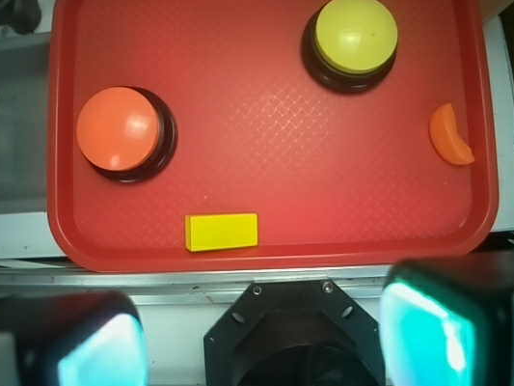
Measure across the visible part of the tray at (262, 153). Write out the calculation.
True size ≈ 40.2 cm
Edges: (48, 116), (491, 116)
Apparent size = 491 − 48 = 443 px
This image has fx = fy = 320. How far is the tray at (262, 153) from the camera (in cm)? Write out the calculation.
Distance = focal length × true size / apparent size = 320 × 40.2 / 443 = 29.0 cm
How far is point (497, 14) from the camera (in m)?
0.29
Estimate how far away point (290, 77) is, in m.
0.29
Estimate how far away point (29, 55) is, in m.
0.30
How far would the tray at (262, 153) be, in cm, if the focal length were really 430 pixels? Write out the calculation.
Distance = focal length × true size / apparent size = 430 × 40.2 / 443 = 39.0 cm
